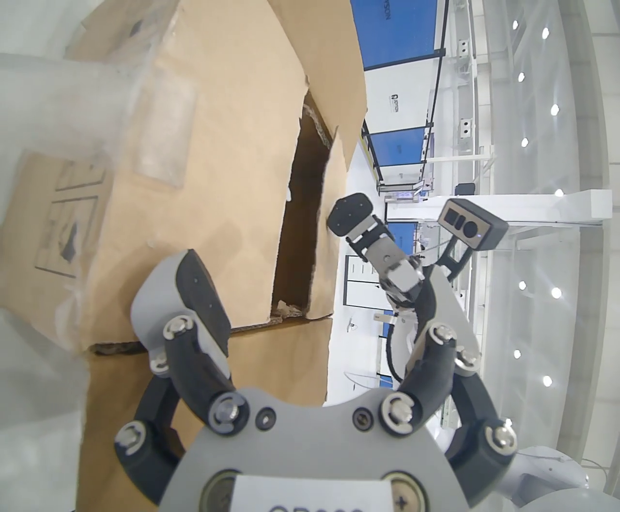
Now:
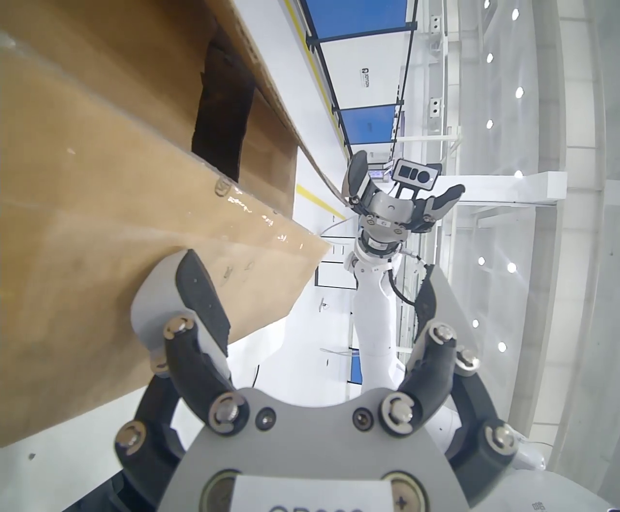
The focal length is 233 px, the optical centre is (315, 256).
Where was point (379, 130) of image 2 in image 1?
[408, 151]
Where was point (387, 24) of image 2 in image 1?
[415, 53]
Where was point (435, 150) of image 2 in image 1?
[467, 169]
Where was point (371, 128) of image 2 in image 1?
[401, 150]
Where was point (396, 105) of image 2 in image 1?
[425, 128]
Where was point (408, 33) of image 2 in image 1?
[436, 59]
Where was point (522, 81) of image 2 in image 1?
[557, 98]
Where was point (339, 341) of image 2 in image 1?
[366, 366]
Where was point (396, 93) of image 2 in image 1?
[425, 116]
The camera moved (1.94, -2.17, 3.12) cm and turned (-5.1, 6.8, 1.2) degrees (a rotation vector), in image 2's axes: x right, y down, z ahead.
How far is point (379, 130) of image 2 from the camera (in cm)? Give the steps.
Match in image 1: (408, 151)
Lens distortion: small
With the camera's turn undone = (408, 151) rotated by (5.1, -6.8, -1.2) degrees = (378, 128)
Disparity in y = 128 - 130 = -2 px, too small to triangulate
Depth: about 393.3 cm
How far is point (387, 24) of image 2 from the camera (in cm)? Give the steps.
Match in image 1: (415, 53)
Lens distortion: too large to triangulate
Depth: about 209.4 cm
